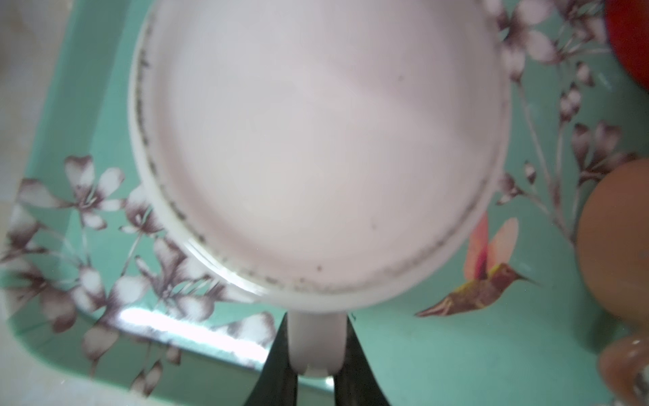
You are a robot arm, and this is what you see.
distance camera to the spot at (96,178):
12.6 centimetres.
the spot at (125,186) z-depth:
12.6 centimetres.
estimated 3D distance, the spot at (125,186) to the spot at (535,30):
24.4 centimetres.
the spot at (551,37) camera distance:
12.7 centimetres.
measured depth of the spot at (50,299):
11.9 centimetres.
